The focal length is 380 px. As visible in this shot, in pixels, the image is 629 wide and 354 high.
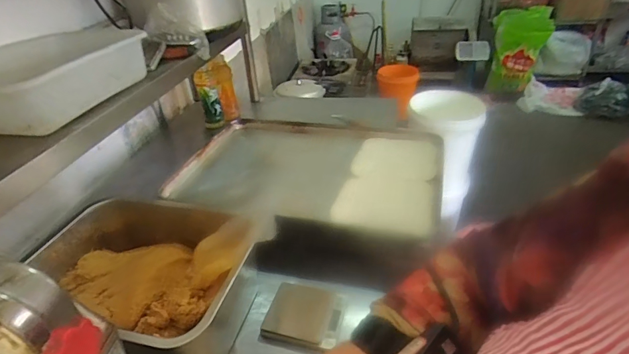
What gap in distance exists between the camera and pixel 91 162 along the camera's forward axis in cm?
101.9

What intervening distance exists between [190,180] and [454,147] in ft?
3.611

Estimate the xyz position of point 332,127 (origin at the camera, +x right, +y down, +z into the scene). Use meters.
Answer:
(0.052, -0.140, 1.076)

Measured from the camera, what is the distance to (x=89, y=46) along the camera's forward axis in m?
0.838

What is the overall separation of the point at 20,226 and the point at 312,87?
63.67 inches

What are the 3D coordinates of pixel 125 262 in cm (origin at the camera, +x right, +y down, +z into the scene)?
(-32.8, 14.8, 66.2)

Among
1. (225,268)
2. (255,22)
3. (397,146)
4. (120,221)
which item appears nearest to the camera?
(225,268)

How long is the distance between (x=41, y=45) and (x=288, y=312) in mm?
771

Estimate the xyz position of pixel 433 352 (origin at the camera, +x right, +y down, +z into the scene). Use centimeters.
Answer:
(9.4, 13.8, 30.1)

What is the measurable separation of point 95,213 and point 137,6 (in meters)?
0.604

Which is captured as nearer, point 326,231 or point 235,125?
point 326,231

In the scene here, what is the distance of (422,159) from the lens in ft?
2.999

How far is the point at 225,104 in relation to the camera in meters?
1.284

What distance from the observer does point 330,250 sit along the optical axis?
793 millimetres

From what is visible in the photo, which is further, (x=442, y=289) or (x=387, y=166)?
(x=387, y=166)

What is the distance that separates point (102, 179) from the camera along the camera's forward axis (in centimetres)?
103.1

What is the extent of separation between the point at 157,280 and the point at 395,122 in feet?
3.761

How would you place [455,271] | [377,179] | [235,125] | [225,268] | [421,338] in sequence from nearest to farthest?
[421,338] < [455,271] < [225,268] < [377,179] < [235,125]

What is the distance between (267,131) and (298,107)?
351mm

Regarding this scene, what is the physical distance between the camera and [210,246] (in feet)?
1.972

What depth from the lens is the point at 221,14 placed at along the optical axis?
1.038 m

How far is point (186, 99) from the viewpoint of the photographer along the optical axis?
1.451 meters
